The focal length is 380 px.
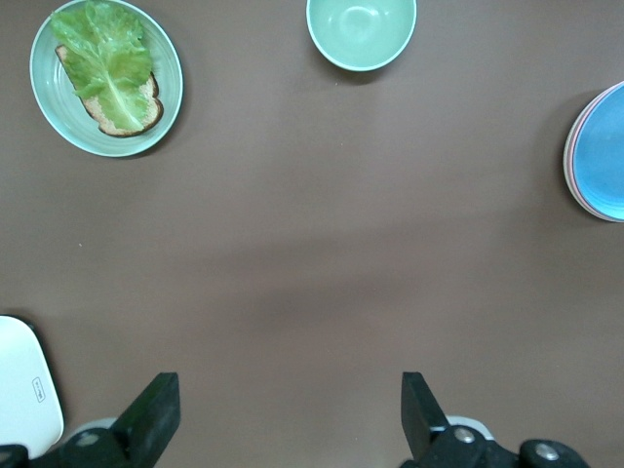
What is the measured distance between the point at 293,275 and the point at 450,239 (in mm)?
242

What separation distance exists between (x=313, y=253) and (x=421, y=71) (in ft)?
0.98

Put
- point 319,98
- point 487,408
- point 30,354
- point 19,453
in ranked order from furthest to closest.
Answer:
point 487,408 → point 30,354 → point 319,98 → point 19,453

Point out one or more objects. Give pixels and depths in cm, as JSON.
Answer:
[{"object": "blue plate", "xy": [604, 151], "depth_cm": 53.0}]

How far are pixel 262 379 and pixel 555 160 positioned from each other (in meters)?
0.56

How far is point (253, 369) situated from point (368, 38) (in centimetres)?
52.0

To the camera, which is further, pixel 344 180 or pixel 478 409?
pixel 478 409

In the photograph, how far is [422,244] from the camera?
0.57 meters

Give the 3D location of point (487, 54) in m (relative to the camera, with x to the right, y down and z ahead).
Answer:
(0.237, -0.254, 0.517)

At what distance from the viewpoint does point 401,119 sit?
1.750 feet

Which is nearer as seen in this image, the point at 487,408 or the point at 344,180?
the point at 344,180

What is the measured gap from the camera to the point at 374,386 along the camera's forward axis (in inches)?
24.10

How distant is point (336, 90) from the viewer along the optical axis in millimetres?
526

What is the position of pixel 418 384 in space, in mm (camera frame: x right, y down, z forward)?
(37, 53, 135)

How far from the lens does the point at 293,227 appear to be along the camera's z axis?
0.56 metres

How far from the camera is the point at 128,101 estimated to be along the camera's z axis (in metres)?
0.51

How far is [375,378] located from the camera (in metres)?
0.61

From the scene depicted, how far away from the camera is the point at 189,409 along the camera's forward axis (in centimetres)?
62.0
